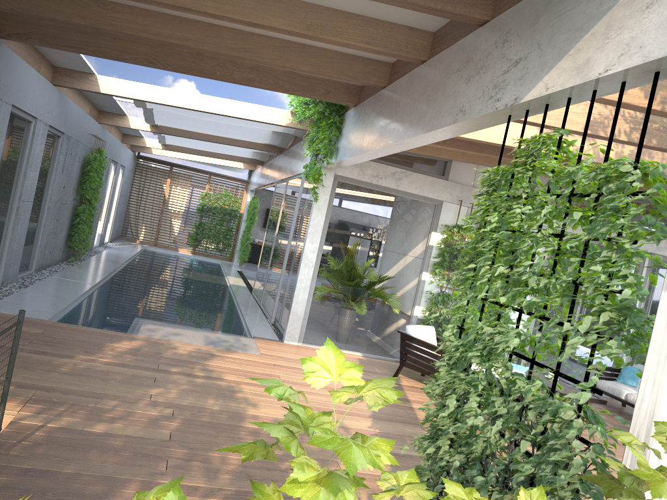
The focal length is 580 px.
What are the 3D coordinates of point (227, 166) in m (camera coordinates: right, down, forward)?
(-3.97, -3.12, 21.51)

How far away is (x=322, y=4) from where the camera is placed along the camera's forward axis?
4.82 meters

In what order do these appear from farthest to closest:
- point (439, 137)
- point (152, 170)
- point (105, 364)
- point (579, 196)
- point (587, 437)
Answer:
point (152, 170) → point (587, 437) → point (105, 364) → point (439, 137) → point (579, 196)

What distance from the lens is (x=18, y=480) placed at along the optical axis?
128 inches

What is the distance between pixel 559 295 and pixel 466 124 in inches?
70.2

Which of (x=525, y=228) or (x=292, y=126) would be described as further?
(x=292, y=126)

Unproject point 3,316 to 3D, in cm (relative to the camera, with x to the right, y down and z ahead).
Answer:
(-382, 77, 670)

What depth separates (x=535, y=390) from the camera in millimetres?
2748

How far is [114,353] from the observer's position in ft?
20.3

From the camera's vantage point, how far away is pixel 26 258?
9518 mm

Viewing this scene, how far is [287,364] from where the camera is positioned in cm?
736

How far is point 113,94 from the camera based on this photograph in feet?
29.9

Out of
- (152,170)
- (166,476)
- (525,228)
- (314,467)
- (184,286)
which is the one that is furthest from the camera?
(152,170)

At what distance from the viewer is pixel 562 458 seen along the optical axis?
98.6 inches

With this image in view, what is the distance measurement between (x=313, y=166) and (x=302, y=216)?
1496mm

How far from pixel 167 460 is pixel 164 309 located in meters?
6.07

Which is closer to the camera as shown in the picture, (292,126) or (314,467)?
(314,467)

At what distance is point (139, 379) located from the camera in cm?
550

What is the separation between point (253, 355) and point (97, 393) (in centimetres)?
278

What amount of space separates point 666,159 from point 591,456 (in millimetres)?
6308

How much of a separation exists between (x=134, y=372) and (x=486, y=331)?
3834 millimetres

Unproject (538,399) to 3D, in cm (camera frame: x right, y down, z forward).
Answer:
(98, 71, 275)

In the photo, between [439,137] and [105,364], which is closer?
[439,137]
